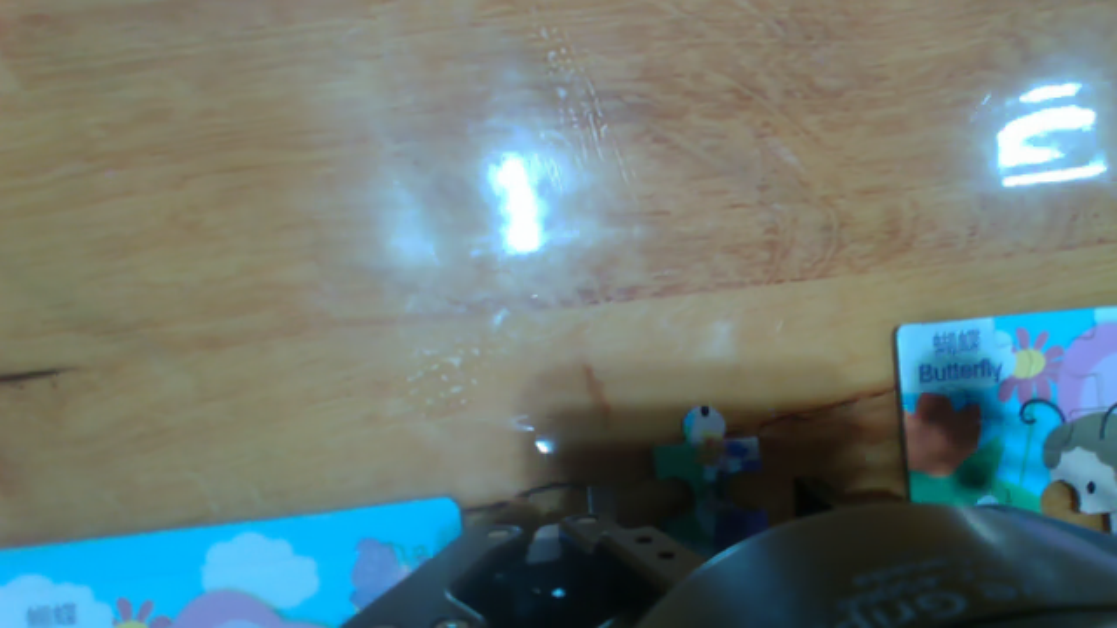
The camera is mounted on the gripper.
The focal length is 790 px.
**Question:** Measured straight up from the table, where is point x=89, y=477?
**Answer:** 0.0 centimeters

